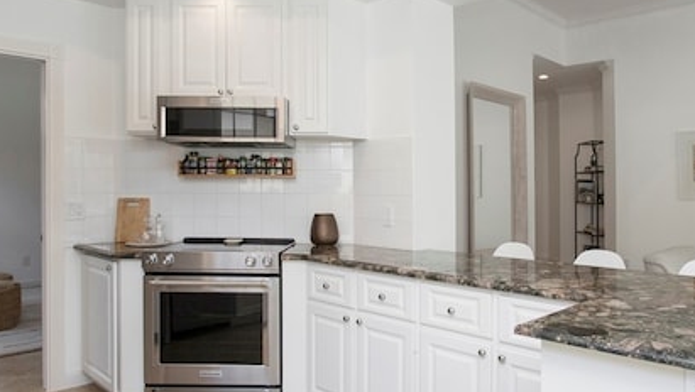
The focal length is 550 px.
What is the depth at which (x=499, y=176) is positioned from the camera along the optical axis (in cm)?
476

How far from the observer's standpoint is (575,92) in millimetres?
6756

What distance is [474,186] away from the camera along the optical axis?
4.36m

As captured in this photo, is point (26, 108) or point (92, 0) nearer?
point (92, 0)

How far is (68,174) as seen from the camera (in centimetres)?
359

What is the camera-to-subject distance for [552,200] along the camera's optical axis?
269 inches

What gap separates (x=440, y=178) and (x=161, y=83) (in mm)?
1769

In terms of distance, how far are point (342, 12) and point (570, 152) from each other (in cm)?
447

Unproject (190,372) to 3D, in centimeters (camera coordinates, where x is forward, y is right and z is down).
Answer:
(304, -83, 94)

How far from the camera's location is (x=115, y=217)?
3.79 m

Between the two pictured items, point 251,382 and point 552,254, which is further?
point 552,254

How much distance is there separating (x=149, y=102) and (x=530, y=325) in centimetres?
275

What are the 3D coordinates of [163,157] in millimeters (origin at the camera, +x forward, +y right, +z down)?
(3793, -1212, -254)

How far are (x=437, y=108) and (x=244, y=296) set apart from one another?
1.56 m

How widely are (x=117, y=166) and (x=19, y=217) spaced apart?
4362 millimetres

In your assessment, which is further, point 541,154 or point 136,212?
point 541,154

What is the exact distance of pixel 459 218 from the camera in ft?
14.2

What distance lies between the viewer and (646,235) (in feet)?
17.7

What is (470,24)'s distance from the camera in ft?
14.6

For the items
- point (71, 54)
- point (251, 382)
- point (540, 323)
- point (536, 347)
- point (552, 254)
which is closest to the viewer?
point (540, 323)

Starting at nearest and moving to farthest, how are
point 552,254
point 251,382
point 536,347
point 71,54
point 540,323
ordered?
point 540,323
point 536,347
point 251,382
point 71,54
point 552,254

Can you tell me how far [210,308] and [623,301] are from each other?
6.91 feet

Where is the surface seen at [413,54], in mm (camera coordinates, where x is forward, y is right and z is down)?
(3221, 395, -832)
